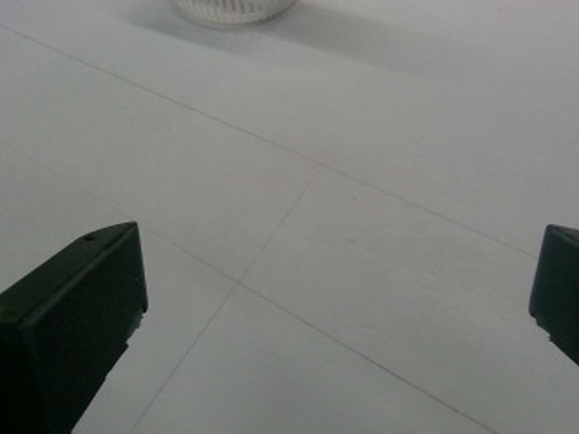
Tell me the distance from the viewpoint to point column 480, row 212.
22.5cm.
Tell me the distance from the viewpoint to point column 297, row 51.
31.3cm.
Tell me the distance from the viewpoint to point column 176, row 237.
23.5cm.
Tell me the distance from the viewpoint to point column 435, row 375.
18.4cm.
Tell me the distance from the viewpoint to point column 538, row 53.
29.0cm.
